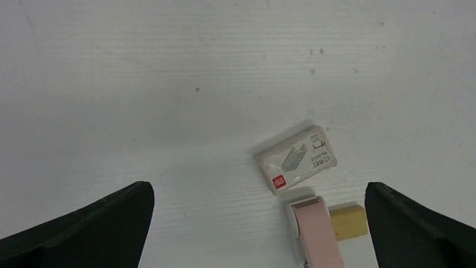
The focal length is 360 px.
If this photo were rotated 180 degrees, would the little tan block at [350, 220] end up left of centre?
yes
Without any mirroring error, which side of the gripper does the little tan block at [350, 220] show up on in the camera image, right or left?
right
